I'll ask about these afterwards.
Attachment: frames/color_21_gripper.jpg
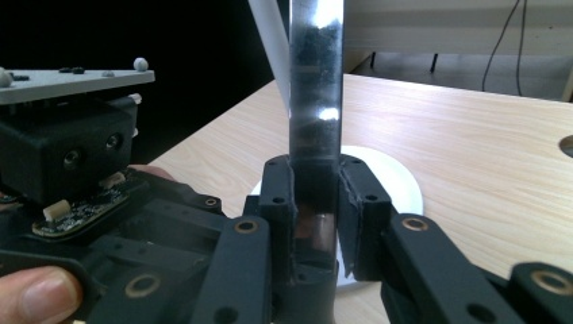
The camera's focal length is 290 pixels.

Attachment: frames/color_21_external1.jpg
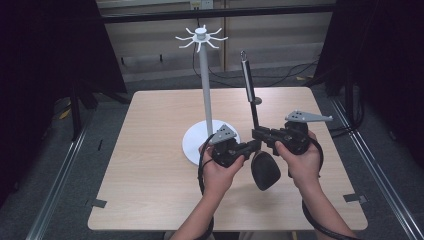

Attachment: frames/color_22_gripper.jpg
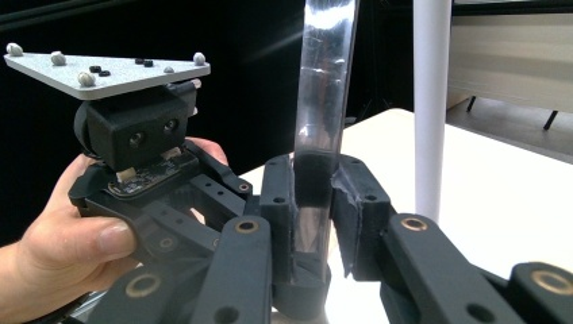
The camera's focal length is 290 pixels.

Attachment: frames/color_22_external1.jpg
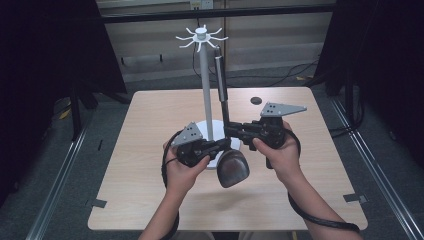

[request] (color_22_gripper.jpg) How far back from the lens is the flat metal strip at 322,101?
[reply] 9.1 cm
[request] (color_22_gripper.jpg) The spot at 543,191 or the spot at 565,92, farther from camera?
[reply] The spot at 565,92
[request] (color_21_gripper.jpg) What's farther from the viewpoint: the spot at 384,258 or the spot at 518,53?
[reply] The spot at 518,53
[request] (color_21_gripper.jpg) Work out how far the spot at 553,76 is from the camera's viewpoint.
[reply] 123.1 cm
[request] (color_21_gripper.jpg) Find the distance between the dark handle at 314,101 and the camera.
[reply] 9.2 cm
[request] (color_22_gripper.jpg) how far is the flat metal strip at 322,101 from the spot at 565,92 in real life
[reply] 154.8 cm
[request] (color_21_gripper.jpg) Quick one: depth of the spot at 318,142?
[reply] 9.3 cm
